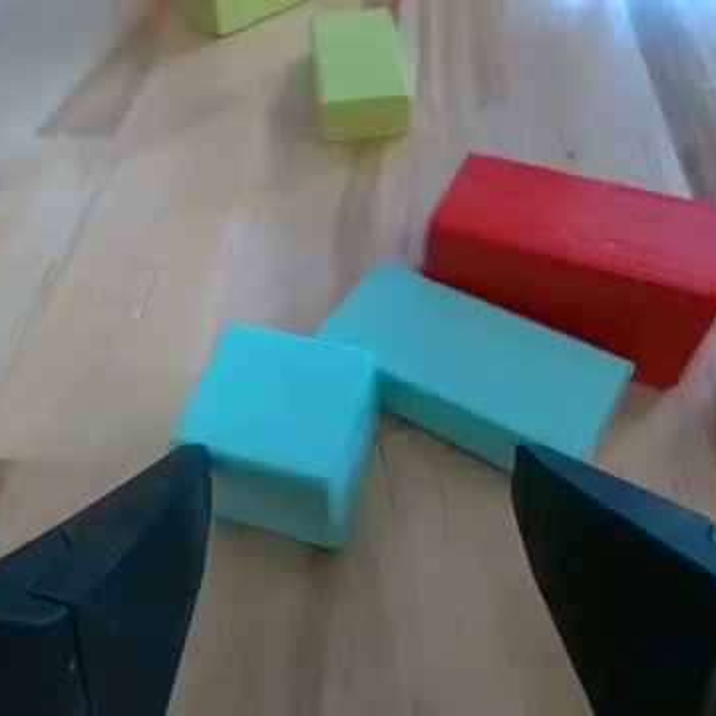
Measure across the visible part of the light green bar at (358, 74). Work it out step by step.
Physical size ≈ 2.8 cm
Opposite edges: (317, 78), (406, 70)
Apparent size = √((406 − 317)² + (78 − 70)²) = 89 px
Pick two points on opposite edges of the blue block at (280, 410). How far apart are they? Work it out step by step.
Physical size ≈ 3.7 cm
Opposite edges: (250, 524), (301, 336)
Apparent size = √((301 − 250)² + (524 − 336)²) = 195 px
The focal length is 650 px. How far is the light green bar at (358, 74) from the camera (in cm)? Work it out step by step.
Distance from the camera = focal length × physical size / apparent size = 650 × 2.8 / 89 = 20.4 cm
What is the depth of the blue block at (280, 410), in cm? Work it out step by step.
Distance from the camera = focal length × physical size / apparent size = 650 × 3.7 / 195 = 12.3 cm
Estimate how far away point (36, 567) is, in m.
0.065
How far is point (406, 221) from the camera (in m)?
0.183
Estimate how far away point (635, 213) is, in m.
0.135
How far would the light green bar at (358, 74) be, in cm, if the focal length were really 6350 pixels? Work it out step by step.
Distance from the camera = focal length × physical size / apparent size = 6350 × 2.8 / 89 = 199.8 cm
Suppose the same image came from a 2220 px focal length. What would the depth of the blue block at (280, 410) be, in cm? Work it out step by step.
Distance from the camera = focal length × physical size / apparent size = 2220 × 3.7 / 195 = 42.1 cm
